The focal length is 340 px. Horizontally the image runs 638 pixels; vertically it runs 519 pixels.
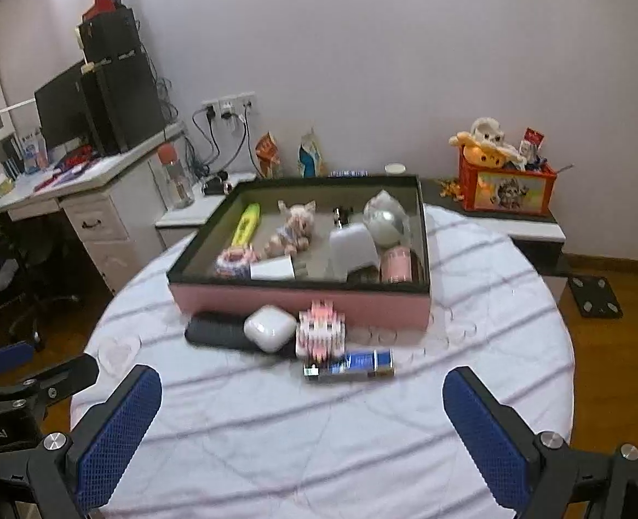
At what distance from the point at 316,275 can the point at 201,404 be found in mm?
198

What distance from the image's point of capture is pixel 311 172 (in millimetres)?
1208

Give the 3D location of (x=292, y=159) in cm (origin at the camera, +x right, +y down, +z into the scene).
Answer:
(-10.6, -41.5, 136.1)

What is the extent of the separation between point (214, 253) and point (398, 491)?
37.2 centimetres

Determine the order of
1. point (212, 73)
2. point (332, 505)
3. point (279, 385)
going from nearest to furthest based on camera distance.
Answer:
1. point (332, 505)
2. point (279, 385)
3. point (212, 73)

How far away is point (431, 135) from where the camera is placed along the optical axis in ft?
3.852

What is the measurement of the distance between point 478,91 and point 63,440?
133.5cm

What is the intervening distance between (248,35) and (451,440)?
135.4 cm

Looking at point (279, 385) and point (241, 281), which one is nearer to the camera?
point (279, 385)

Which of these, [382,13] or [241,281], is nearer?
[241,281]

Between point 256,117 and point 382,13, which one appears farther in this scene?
point 256,117

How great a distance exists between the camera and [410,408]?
255 millimetres

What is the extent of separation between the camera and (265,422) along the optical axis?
0.260 metres

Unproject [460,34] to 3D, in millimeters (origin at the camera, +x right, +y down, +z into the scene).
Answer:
(504, -785, 911)

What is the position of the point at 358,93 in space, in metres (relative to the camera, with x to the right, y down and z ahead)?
(0.152, -0.613, 1.142)

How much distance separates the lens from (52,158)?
4.938ft

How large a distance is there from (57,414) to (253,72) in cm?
164.8

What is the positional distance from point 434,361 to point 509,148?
0.905 meters

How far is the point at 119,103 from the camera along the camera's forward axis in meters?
1.004

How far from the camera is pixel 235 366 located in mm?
313

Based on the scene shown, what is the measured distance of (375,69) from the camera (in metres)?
1.070

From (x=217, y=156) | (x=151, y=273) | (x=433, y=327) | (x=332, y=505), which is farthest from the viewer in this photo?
(x=217, y=156)

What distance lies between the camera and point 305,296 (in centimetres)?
32.3
